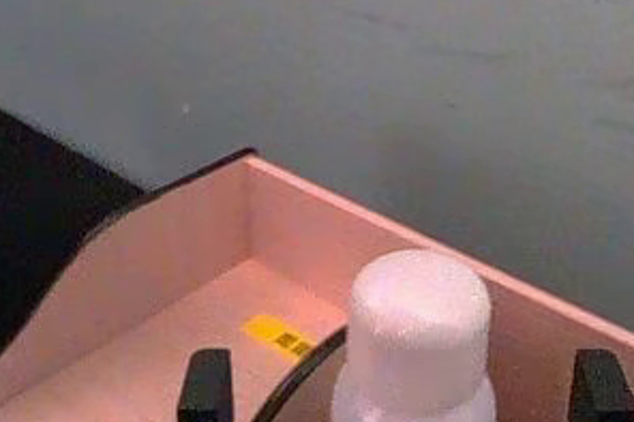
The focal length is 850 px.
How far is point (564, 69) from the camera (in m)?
0.365
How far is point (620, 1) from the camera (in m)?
0.338
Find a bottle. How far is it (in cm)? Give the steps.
Pixel: (412, 418)
Edge pixels: (333, 400), (495, 400)
Apparent span = 495 − 333 = 162 px
Real span ≈ 4.2 cm
Distance from the camera = focal length × real span ÷ apparent span = 850 × 4.2 ÷ 162 = 22.0 cm
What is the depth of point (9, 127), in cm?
69.7
